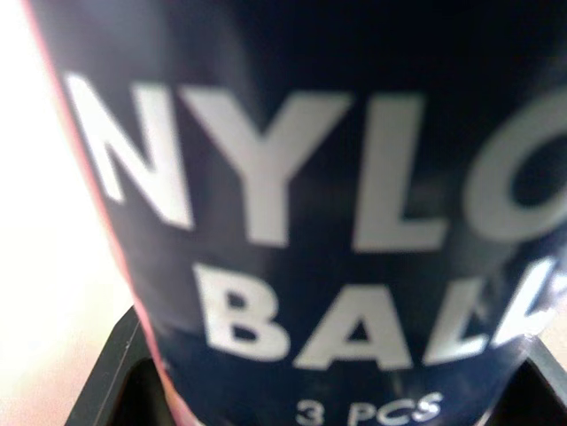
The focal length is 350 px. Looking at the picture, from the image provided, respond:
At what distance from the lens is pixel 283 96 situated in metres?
0.036

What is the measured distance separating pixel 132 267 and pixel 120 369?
0.062 ft

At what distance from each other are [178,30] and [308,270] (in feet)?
0.102

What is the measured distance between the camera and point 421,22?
0.032 meters

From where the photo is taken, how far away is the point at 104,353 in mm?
62

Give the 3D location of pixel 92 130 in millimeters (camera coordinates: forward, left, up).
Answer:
(45, 25, 11)

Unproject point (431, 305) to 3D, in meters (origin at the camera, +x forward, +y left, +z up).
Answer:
(0.048, -0.020, -0.013)

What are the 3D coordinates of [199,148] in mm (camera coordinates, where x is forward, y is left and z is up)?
(40, 10, 7)

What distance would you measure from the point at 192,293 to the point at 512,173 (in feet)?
0.146

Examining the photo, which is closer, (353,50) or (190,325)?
(353,50)

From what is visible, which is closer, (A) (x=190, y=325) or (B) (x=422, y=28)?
(B) (x=422, y=28)

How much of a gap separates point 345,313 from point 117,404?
4.0cm

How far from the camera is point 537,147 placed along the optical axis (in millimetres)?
39

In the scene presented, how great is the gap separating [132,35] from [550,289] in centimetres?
6.6

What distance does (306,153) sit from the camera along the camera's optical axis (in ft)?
0.126

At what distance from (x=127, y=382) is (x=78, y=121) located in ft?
0.139

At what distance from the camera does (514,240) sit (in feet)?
0.147

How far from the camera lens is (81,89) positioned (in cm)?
4.2

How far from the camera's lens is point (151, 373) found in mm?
62

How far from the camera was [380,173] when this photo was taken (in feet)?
0.127
